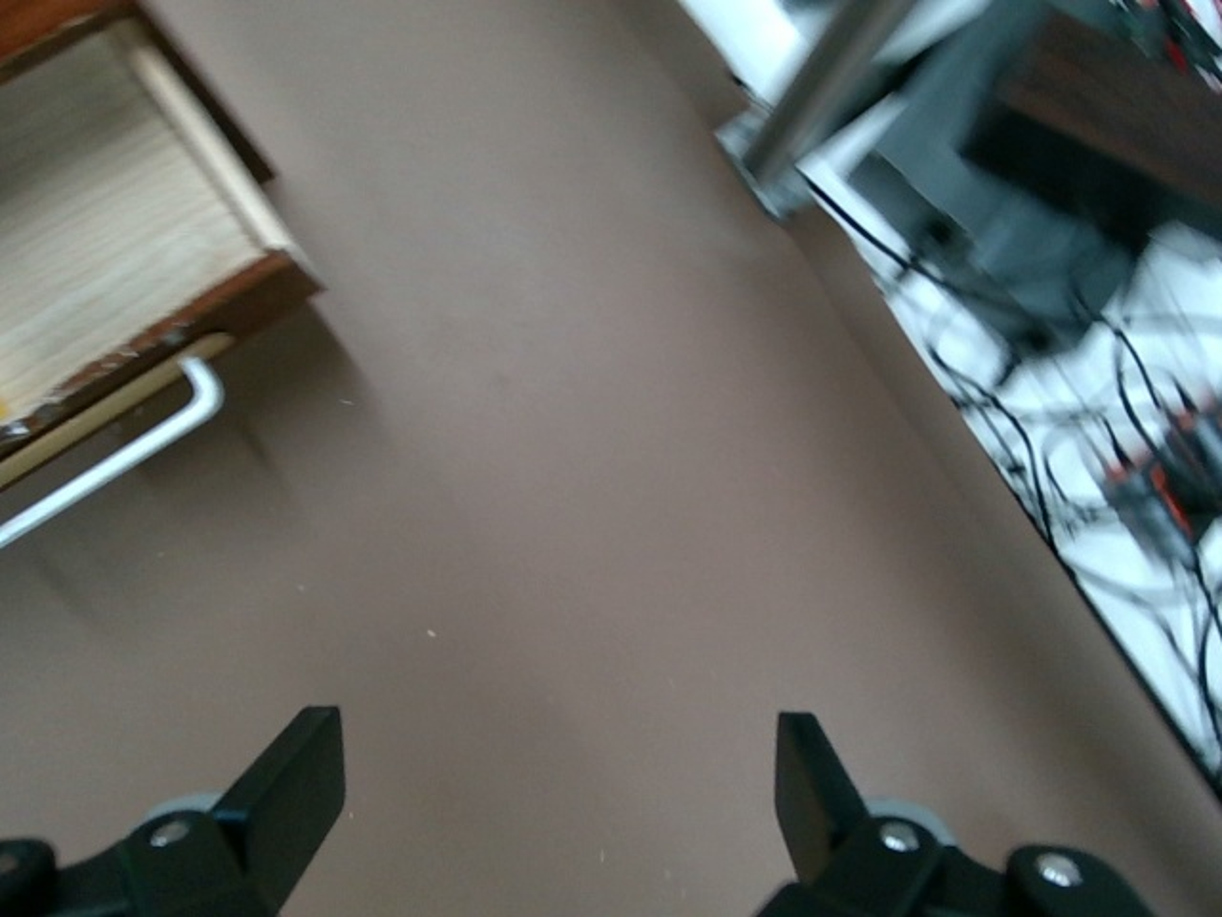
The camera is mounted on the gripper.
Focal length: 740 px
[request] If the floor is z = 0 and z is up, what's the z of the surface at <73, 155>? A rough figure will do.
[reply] 125 mm.
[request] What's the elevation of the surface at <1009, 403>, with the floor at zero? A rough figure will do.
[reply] 90 mm.
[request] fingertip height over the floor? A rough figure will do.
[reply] 413 mm.
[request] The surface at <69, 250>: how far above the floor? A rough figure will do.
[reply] 123 mm.
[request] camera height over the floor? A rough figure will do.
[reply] 580 mm.
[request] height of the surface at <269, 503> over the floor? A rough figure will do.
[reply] 0 mm.
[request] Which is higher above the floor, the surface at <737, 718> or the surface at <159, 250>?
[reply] The surface at <159, 250>.
